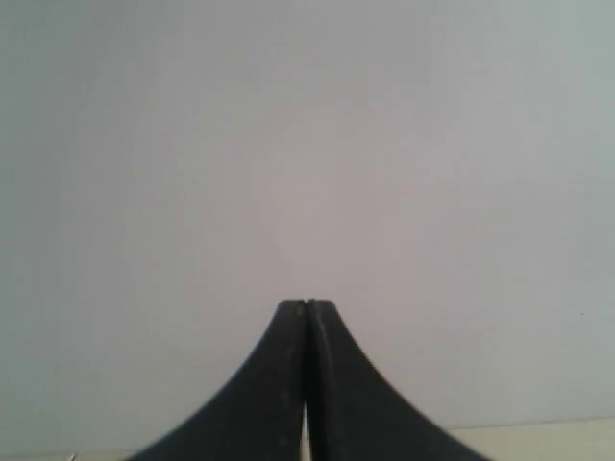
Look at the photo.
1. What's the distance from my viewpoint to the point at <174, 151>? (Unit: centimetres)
61.7 centimetres
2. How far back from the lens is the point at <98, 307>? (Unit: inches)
25.9 inches
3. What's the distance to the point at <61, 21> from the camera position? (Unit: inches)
22.9 inches
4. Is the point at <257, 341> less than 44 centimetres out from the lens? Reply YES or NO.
NO
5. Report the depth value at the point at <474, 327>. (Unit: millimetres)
672 millimetres
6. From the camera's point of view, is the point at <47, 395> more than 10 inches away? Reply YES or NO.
YES
